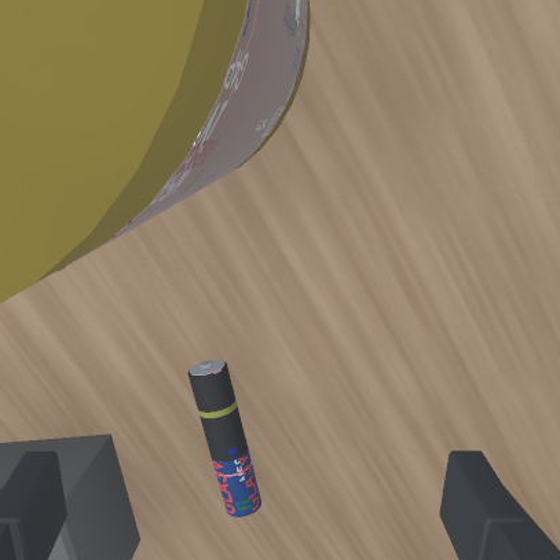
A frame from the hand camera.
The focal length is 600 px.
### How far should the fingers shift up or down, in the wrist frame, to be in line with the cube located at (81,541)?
down by 3.0 centimetres

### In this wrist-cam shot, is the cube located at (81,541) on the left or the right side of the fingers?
left

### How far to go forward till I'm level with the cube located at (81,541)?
approx. 1.7 centimetres

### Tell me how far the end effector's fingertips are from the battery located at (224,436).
approx. 3.7 centimetres

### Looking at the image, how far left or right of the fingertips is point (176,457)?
left by 2.2 centimetres

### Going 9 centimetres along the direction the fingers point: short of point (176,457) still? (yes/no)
no

